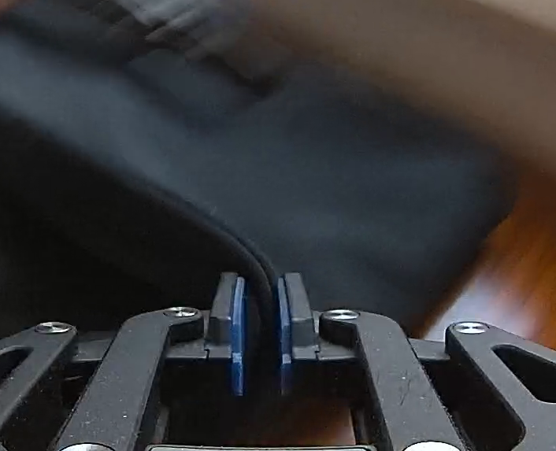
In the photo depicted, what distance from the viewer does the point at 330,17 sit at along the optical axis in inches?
19.16

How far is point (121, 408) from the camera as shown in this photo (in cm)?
6.8

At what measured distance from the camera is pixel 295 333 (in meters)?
0.099

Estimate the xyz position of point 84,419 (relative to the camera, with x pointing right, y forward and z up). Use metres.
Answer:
(-0.023, 0.065, -0.024)

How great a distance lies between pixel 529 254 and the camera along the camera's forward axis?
0.323 metres

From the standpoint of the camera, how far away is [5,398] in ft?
0.218

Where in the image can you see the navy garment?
[170, 157]

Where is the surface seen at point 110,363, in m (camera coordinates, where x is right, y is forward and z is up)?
(-0.023, 0.079, -0.020)

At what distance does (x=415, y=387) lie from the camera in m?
0.074

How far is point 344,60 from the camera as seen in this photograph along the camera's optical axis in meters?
0.493

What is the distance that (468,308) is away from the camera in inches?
10.82
